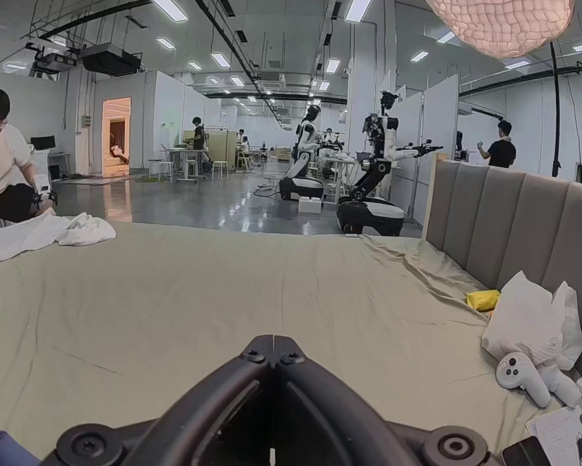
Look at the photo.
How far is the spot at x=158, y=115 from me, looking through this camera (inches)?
231.1 in

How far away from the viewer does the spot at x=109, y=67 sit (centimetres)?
491.5 cm

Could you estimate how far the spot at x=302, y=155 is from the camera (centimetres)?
410.3 cm

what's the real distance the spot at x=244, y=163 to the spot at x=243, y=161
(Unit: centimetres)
5.8 cm

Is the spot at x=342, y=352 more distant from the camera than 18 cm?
Yes

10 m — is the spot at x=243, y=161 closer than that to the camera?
Yes

